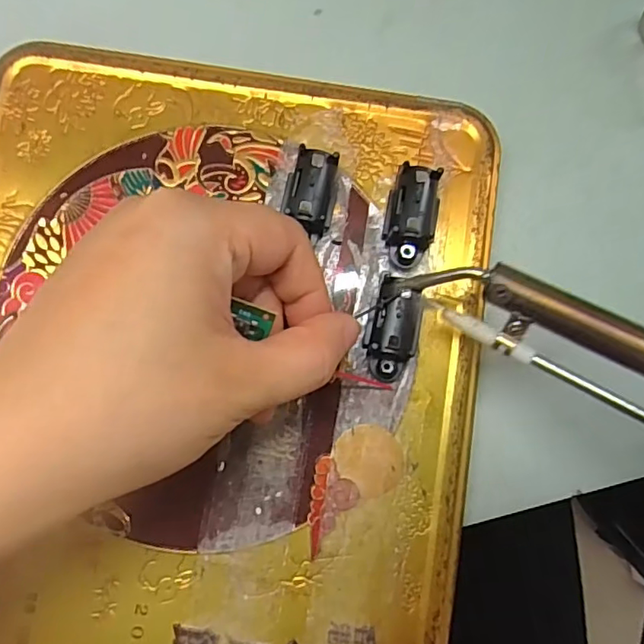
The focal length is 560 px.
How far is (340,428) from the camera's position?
0.19 metres

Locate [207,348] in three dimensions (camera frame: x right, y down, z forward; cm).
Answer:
(-2.8, 0.6, 13.6)

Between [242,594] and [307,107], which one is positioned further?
[307,107]

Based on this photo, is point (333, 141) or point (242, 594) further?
point (333, 141)

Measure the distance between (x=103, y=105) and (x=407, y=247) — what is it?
0.12 meters

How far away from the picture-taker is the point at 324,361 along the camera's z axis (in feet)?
0.52

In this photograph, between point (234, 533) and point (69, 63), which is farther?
point (69, 63)

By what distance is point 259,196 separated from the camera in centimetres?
20.4

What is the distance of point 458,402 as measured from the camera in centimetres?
19.5

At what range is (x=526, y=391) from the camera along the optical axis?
0.694 feet

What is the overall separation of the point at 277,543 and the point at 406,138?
0.15 metres

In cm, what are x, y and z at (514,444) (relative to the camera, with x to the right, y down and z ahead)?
(7.1, 4.5, 20.7)

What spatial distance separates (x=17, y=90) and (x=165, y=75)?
5.5 cm

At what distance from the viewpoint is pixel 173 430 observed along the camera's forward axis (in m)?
0.13

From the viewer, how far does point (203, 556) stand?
0.19m

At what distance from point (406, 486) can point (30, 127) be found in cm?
18.6

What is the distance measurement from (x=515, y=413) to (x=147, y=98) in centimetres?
17.9

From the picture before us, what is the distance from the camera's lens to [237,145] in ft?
0.68

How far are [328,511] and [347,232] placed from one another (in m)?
0.10

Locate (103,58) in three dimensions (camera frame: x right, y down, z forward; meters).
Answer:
(-0.081, -0.098, 0.209)

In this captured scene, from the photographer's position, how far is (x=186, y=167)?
0.671 feet
